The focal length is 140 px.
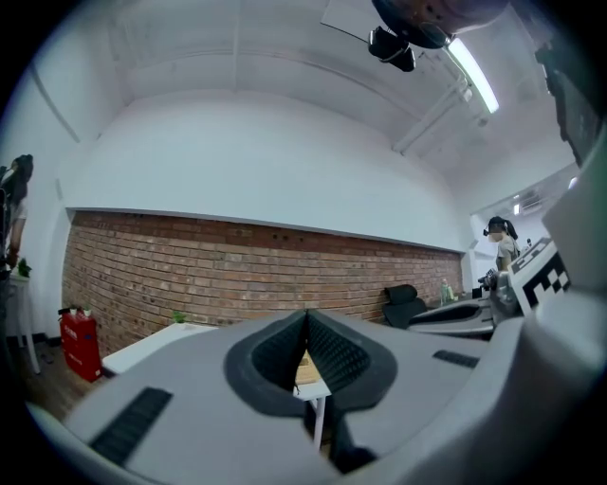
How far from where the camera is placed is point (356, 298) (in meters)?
1.021

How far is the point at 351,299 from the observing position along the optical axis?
100.8 cm

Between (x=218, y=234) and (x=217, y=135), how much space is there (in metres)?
0.783

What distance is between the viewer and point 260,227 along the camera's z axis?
3.121 ft

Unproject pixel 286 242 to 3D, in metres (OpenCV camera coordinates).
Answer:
(-0.121, 0.012, 0.981)

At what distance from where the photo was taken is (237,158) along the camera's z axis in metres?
0.865

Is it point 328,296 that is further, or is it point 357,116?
point 357,116

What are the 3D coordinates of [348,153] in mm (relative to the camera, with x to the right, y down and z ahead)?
(418, -831, 1205)

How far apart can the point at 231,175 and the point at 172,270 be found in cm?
72.3

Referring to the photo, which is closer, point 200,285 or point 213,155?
point 200,285

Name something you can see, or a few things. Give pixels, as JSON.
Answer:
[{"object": "box", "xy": [305, 371]}]

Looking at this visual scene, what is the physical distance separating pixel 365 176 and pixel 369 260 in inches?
29.75

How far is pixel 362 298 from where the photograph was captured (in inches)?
40.88

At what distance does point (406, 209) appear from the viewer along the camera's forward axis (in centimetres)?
127.6

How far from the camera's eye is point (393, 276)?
1189mm

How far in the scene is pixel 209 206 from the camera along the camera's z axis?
74.4 cm

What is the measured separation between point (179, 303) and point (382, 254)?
159.5 centimetres

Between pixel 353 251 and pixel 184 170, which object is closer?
pixel 184 170
